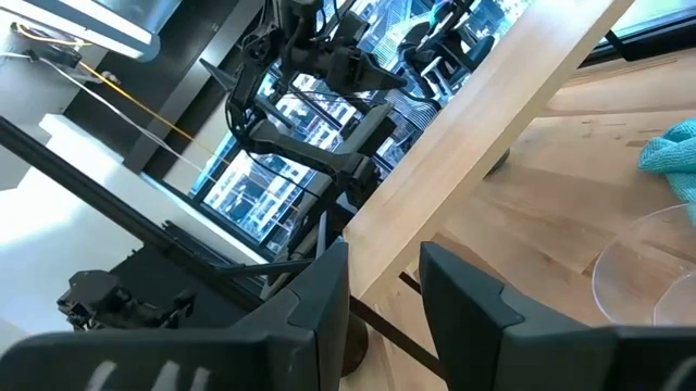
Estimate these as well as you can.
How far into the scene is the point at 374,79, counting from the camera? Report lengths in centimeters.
57.4 cm

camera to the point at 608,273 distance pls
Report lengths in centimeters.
19.9 cm

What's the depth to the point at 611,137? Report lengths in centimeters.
38.0 cm

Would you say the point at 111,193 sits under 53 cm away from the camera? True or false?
false

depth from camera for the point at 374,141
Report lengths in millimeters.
1075 mm

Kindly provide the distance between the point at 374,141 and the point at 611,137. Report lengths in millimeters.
736 mm

